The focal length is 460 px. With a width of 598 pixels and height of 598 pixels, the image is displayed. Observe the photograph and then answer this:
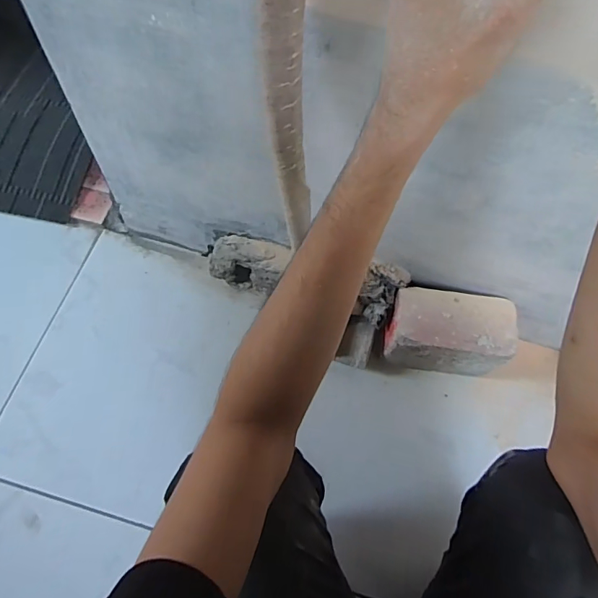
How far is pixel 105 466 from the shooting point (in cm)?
77.2

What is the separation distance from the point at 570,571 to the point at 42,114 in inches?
45.80

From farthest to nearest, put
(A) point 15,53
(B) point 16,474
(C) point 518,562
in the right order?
1. (A) point 15,53
2. (B) point 16,474
3. (C) point 518,562

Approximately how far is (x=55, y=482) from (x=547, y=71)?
880 millimetres

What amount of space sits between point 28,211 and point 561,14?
3.124 ft

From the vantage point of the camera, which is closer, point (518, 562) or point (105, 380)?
point (518, 562)

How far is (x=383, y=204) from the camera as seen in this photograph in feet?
0.934

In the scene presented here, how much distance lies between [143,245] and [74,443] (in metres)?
0.392

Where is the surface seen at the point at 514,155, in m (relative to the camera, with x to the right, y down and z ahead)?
(0.246, -0.163, 0.526)

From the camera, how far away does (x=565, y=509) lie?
38.9 centimetres

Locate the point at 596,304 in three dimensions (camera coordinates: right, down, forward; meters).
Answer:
(0.218, 0.004, 0.339)

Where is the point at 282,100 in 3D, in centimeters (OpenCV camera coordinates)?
(-1.8, -20.8, 48.2)

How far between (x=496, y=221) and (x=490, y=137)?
14.1 centimetres

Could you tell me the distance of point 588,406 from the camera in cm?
36.8

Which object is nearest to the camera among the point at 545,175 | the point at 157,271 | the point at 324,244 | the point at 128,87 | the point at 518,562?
the point at 324,244

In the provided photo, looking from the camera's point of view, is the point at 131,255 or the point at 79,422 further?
the point at 131,255

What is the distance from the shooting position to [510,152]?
52.4cm

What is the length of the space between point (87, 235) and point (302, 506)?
747 millimetres

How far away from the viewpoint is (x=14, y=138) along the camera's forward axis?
976 mm

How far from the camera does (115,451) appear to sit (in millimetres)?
781

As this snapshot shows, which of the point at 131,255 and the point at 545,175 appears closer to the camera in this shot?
the point at 545,175

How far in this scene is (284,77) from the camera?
1.522ft

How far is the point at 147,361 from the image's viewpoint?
84.3 cm
